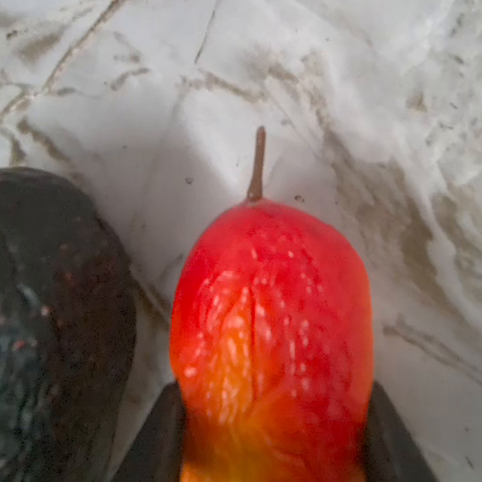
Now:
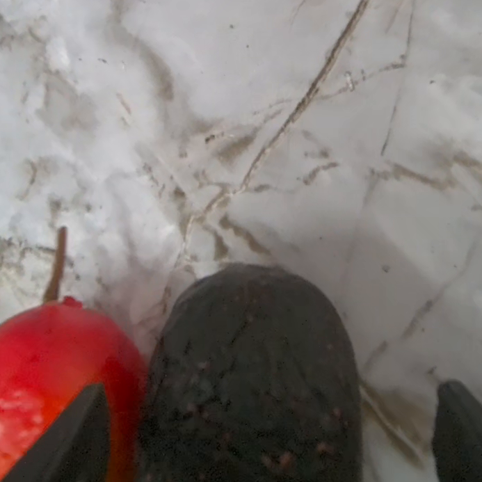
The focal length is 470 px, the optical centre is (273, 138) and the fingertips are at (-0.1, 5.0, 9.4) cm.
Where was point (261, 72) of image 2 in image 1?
out of view
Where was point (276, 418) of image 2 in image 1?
out of view
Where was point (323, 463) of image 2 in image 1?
[18, 365]
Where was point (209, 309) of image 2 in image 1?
out of view
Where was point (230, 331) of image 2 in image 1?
out of view
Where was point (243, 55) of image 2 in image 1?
out of view
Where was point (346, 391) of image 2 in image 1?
[77, 292]
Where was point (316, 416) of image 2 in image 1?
[20, 317]
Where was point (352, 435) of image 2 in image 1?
[83, 337]
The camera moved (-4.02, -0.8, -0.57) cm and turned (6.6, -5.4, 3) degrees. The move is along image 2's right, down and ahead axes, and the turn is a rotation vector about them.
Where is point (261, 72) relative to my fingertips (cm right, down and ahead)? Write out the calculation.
In image 1: out of view, so can't triangulate
Depth: about 14.2 cm
Right of the camera = (x - centre x) * depth / focal length = (261 - 273) * 14.2 / 470 = -0.4 cm
Down from the camera = (y - centre y) * depth / focal length = (72 - 138) * 14.2 / 470 = -2.0 cm
From the fingertips = (right, down, depth) - fingertips = (-0.4, -2.0, 14.2) - (-0.1, 5.0, 9.4) = (-0.3, -7.0, 4.8) cm
Would closing now pinch that exact spot? no
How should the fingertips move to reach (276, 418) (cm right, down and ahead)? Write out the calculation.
In image 1: out of view, so can't triangulate
Depth: about 8.2 cm
Right of the camera: about 0.1 cm
Down from the camera: about 4.5 cm
From the fingertips = (right, down, depth) - fingertips = (0.1, 4.5, 8.2) - (-0.1, 5.0, 9.4) = (0.2, -0.5, -1.2) cm
Would closing now pinch that exact spot? maybe
